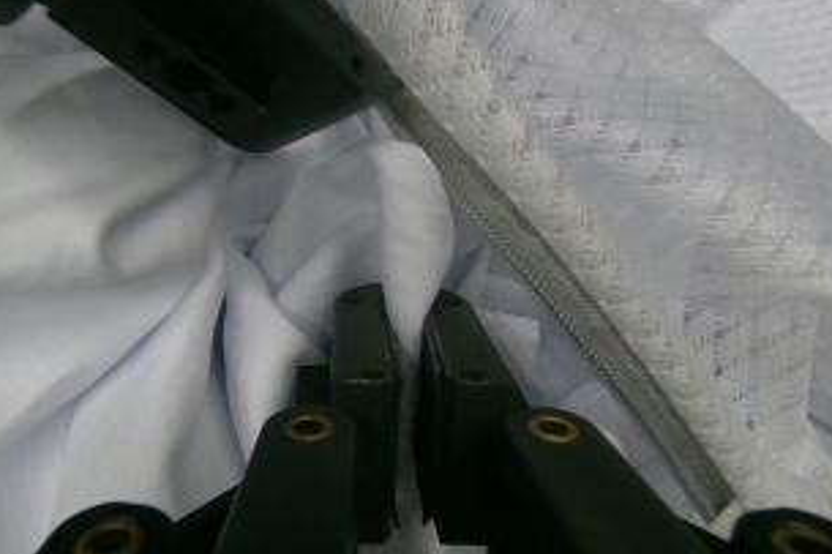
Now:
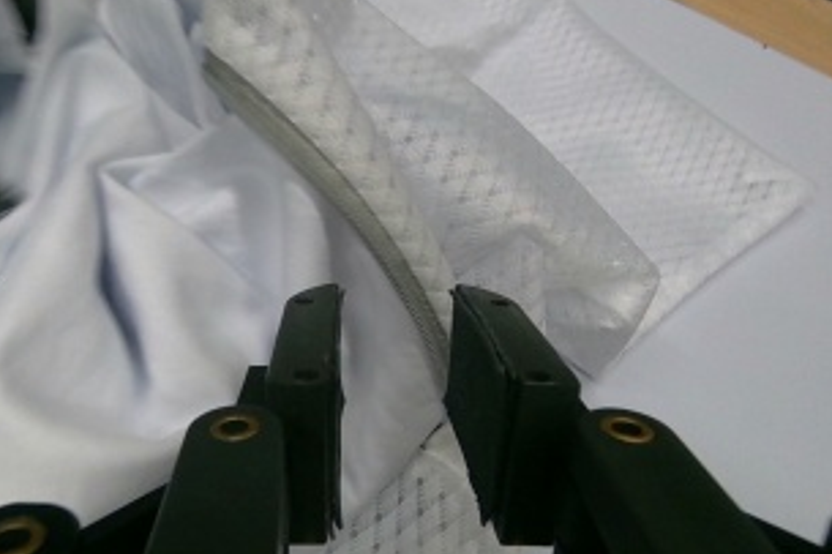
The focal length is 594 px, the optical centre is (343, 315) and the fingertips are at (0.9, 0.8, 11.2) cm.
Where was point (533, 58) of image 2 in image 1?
[776, 21]
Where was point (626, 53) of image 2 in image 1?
out of view
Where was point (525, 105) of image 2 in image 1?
[769, 80]
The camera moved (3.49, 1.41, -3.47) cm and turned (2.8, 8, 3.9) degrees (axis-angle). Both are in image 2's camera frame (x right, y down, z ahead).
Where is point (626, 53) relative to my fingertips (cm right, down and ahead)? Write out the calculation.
In image 1: out of view, so can't triangulate
Depth ~ 29.4 cm
Right of the camera ~ 14.1 cm
Down from the camera ~ -13.1 cm
From the fingertips = (right, down, depth) - fingertips = (14.1, -13.1, 29.4) - (0.9, 0.8, 11.2) = (13.2, -13.9, 18.2) cm
Between the fingers? no
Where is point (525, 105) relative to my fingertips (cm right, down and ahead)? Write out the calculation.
In image 1: (769, 80)
Lens distortion: small
Corrected for the turn = (769, 80) rotated by (-2.8, -8, -3.9) degrees = (634, 107)
Parallax in x = 634 - 525 = 109 px
Pixels from centre = 634 - 343 = 291 px
Depth = (focal length * move right - pixels from centre * move ahead) / parallax = (594 * 3.49 - 291 * (-3.47)) / 109 = (2073.06 - (-1009.77)) / 109 = 3082.83 / 109 = 28.3 cm
Right of the camera = (x - centre x) * depth / focal length = (525 - 343) * 28.3 / 594 = 8.7 cm
Down from the camera = (y - centre y) * depth / focal length = (105 - 315) * 28.3 / 594 = -10.0 cm
From the fingertips = (right, down, depth) - fingertips = (8.7, -10.0, 28.3) - (0.9, 0.8, 11.2) = (7.8, -10.8, 17.1) cm
Between the fingers? no
